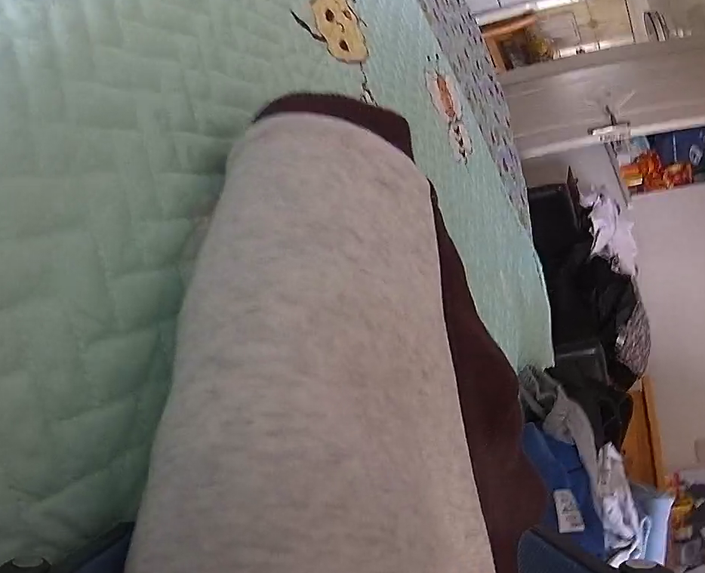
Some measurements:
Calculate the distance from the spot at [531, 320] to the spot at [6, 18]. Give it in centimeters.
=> 79.3 centimeters
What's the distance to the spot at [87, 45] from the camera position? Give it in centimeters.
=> 14.8 centimeters
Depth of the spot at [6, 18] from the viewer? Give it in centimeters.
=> 12.1 centimeters
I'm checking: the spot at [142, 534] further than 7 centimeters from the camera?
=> yes
